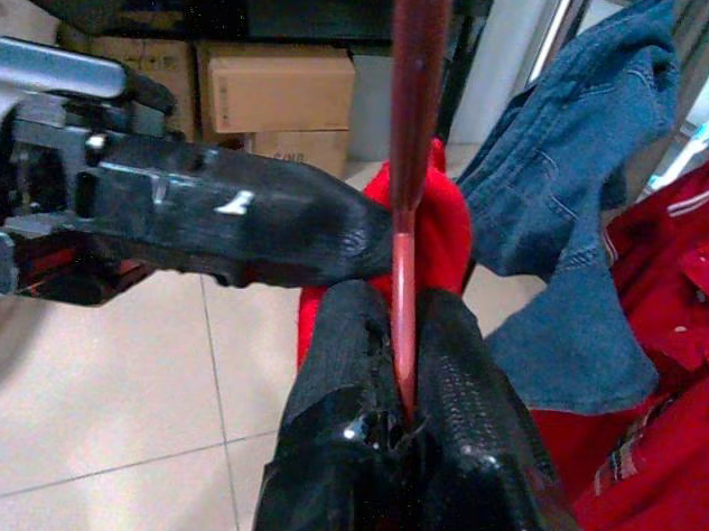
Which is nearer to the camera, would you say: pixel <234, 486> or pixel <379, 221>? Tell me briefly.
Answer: Pixel <379, 221> is nearer the lens.
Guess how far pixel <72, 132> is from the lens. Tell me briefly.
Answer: Pixel <72, 132> sits about 4.2in away.
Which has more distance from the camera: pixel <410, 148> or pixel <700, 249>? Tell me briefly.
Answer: Pixel <700, 249>, I'd say.
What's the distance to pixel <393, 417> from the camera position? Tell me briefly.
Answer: I'd estimate 2.4in.
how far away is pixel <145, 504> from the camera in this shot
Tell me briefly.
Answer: 32.3in.
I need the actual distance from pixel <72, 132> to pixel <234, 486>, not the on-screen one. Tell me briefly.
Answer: roughly 34.8in
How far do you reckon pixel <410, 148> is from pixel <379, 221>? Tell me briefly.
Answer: The distance is about 1.5in.
